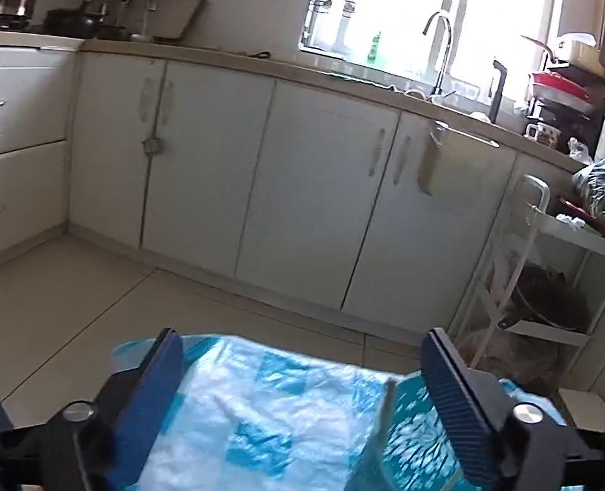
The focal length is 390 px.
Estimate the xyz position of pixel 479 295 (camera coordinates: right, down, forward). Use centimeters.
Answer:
(52.7, 15.1, 107.4)

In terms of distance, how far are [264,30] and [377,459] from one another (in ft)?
5.498

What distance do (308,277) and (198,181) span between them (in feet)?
1.527

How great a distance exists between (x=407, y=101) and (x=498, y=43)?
0.844 m

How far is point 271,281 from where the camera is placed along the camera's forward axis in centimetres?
127.6

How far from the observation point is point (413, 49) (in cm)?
146.1

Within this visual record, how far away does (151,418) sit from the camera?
0.086 meters

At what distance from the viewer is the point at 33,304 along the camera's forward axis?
0.965m

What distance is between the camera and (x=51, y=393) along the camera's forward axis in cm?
72.6

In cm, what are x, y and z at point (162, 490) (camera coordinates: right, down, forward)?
(-10.9, 19.3, 24.7)

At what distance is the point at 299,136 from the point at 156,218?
1.867 ft

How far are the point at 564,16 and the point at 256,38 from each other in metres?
1.401

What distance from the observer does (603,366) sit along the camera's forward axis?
2.622ft

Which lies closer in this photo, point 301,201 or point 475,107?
point 301,201

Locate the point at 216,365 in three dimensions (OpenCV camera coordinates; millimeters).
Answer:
(-93, 130, 400)

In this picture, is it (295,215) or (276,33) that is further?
(276,33)

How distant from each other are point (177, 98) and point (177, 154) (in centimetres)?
18.0

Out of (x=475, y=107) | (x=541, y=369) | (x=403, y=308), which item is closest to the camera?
(x=541, y=369)

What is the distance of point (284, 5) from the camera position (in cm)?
143.2

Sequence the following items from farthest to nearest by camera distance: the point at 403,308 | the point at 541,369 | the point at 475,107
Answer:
the point at 475,107, the point at 403,308, the point at 541,369

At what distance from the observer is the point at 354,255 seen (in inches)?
46.76

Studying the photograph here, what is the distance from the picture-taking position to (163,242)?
1297 millimetres
